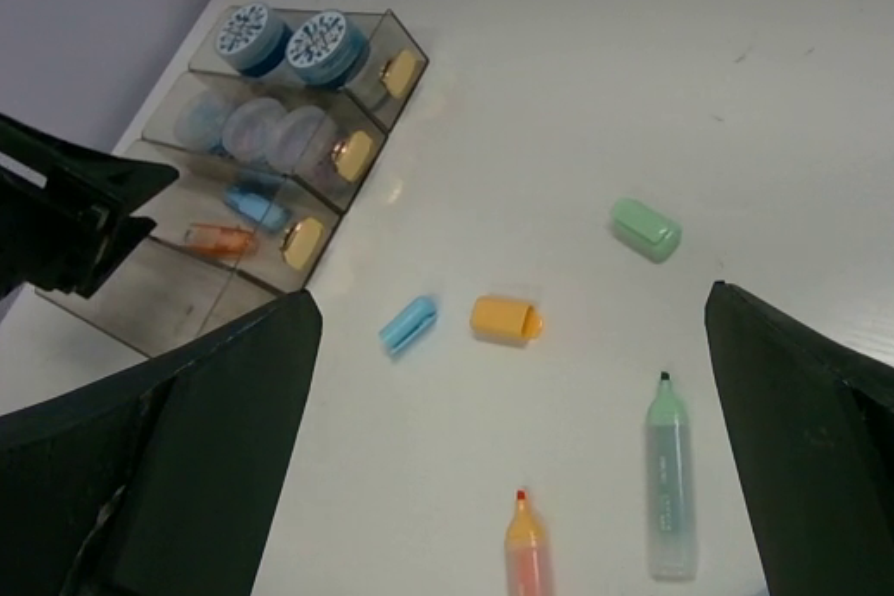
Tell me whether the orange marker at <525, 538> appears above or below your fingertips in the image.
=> below
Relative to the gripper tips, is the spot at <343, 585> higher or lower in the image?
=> lower
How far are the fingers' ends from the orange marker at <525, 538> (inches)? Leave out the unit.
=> 10.6
